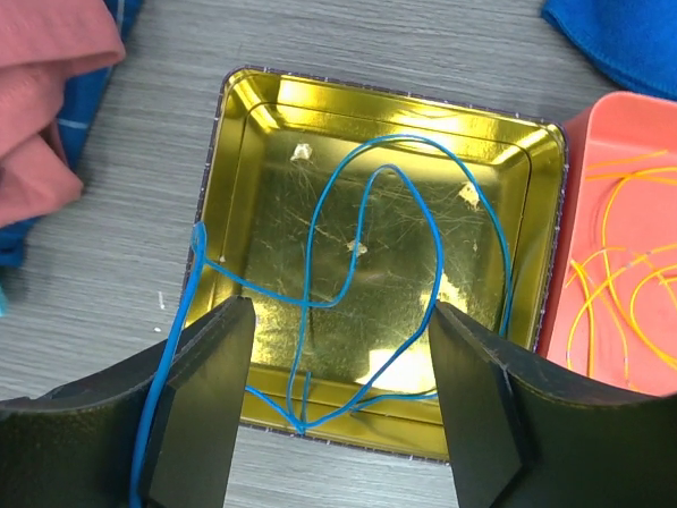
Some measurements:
Which half of a mirrored copy of this photo contains the part of the orange tray seen at <629, 134>, right or left?
A: right
B: left
B
Suppose the image is cut in two down the middle and only the right piece is saved. Is the part of the orange tray seen at <629, 134> in the saved piece?
A: yes
B: no
A
